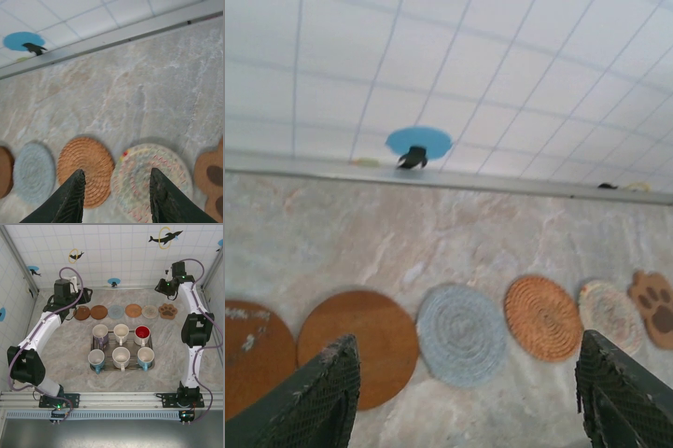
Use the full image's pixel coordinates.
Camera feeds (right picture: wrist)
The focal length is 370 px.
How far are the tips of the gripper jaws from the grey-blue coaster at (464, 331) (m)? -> 0.305
